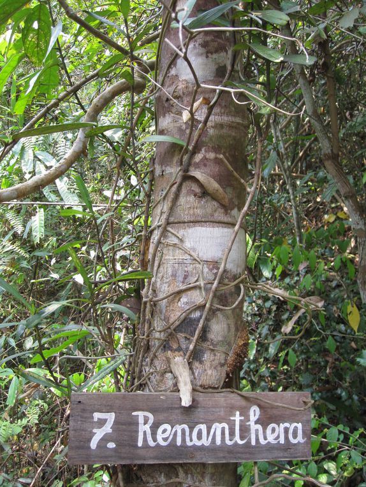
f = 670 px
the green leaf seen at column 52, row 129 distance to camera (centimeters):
125
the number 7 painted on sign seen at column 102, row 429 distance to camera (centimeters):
116
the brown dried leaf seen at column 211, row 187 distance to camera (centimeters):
128
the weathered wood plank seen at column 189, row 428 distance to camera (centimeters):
117
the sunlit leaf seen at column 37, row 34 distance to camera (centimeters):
148
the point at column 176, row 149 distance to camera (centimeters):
133
